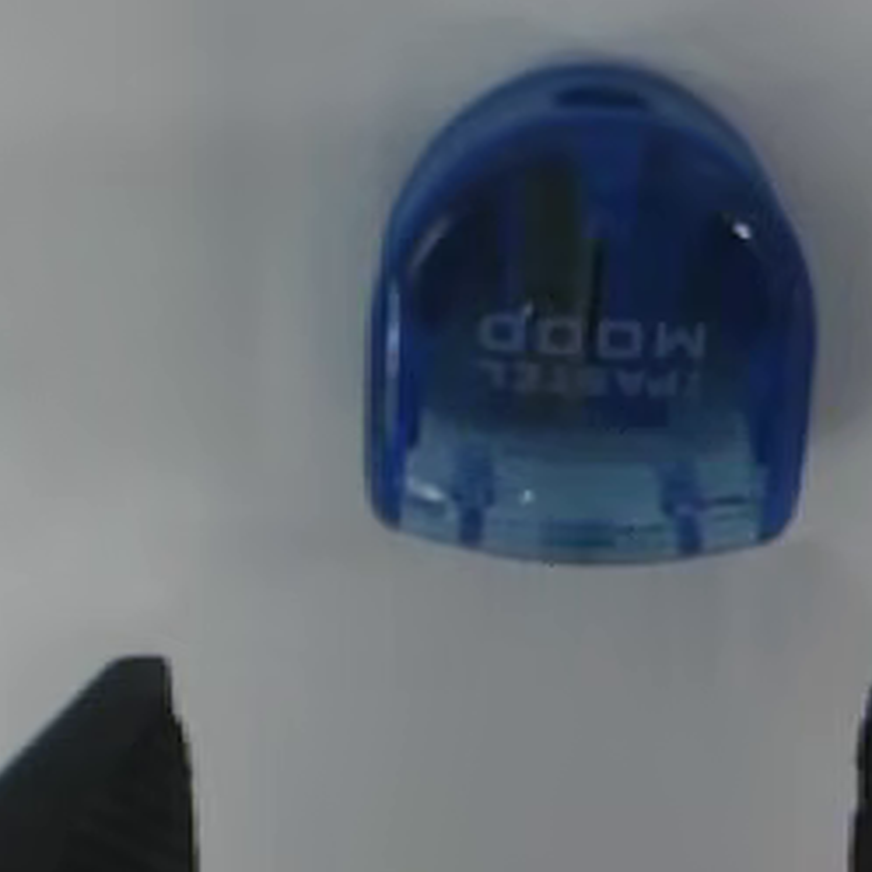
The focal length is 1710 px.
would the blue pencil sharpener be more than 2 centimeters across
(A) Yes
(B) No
(A)
